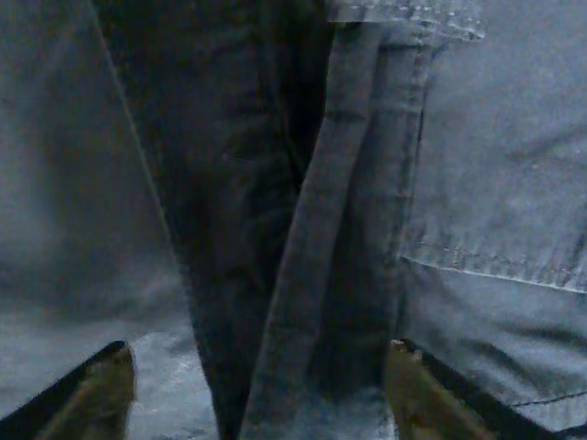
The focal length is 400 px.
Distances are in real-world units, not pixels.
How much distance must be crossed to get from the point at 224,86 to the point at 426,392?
83 millimetres

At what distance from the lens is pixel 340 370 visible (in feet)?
0.347

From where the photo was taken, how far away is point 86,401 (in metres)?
0.067

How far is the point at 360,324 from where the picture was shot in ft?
0.352

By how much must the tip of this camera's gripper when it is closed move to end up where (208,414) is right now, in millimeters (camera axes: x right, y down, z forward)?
(-21, 34, 40)

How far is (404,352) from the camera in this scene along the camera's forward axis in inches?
3.43

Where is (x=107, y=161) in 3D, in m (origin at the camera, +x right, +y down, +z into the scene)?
(-0.055, -0.017, 0.113)

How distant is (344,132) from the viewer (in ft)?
0.332

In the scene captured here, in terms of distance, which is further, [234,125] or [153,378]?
[153,378]

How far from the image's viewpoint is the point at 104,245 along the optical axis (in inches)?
4.74

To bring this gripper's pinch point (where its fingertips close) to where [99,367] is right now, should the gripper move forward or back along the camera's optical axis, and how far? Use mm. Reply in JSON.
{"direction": "back", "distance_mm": 22}

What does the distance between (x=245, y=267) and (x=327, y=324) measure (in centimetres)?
2.6

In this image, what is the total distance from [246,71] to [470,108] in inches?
3.27

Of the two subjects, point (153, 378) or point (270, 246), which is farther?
point (153, 378)

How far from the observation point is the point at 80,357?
0.409ft

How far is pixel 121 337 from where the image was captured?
4.98 inches

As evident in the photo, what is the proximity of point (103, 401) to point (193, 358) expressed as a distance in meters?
0.059

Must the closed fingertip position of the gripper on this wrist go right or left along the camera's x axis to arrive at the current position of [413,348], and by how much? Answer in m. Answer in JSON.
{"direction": "right", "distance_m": 0.034}

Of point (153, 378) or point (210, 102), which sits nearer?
point (210, 102)

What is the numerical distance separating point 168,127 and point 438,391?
84 mm

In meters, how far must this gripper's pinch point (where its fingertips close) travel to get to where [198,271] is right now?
0.029

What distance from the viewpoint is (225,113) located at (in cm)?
10.1

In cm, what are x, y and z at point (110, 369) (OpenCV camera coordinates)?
(-3.7, 3.1, 7.8)

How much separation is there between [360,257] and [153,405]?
0.288 ft

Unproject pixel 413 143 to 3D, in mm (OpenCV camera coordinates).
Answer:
(40, -26, 138)
